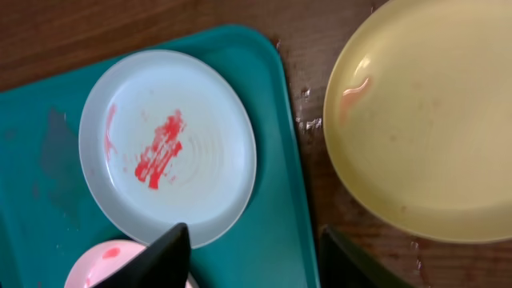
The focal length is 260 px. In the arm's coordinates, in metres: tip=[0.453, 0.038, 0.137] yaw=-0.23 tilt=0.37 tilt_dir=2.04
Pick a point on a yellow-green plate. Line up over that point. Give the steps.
Yellow-green plate: pixel (418, 104)
Where the gripper would land: (291, 161)
Gap right in the picture ≈ 0.095 m
Gap up in the picture ≈ 0.050 m
Picture right, in the arm's axes = (cos(yaw), sin(yaw)) = (cos(-0.23), sin(-0.23)) = (0.974, -0.228)
Picture up, in the arm's axes = (-sin(yaw), cos(yaw)) = (0.228, 0.974)
Move = gap right * picture right + gap up * picture up = 0.095 * (0.974, -0.228) + 0.050 * (0.228, 0.974) = (0.104, 0.027) m
New position = tip + move = (0.453, 0.038) + (0.104, 0.027) = (0.557, 0.065) m
Length of the move = sqrt(0.104^2 + 0.027^2) = 0.107 m
Lined up before moving (within 0.02 m)? 0.107 >= 0.02, so no
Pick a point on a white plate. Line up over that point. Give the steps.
White plate: pixel (168, 146)
Where the gripper would land: (291, 161)
Gap right in the picture ≈ -0.122 m
Gap up in the picture ≈ 0.005 m
Picture right, in the arm's axes = (cos(yaw), sin(yaw)) = (cos(-0.23), sin(-0.23)) = (0.974, -0.228)
Picture up, in the arm's axes = (-sin(yaw), cos(yaw)) = (0.228, 0.974)
Move = gap right * picture right + gap up * picture up = -0.122 * (0.974, -0.228) + 0.005 * (0.228, 0.974) = (-0.118, 0.033) m
New position = tip + move = (0.453, 0.038) + (-0.118, 0.033) = (0.335, 0.071) m
Length of the move = sqrt((-0.118)^2 + 0.033^2) = 0.123 m
Lined up before moving (within 0.02 m)? 0.123 >= 0.02, so no
